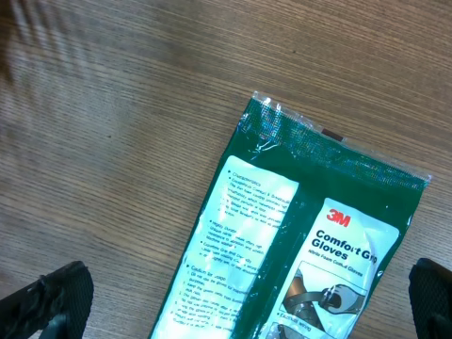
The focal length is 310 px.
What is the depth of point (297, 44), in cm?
21.8
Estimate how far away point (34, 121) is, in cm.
20.8
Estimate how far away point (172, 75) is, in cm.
21.3
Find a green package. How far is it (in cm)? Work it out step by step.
Pixel: (310, 203)
Edges: (199, 213), (370, 295)
Apparent span = √((370 - 199)² + (295 - 213)²) = 190 px
Actual span ≈ 13.4 cm
Distance from the camera = focal length × actual span / apparent span = 310 × 13.4 / 190 = 21.9 cm
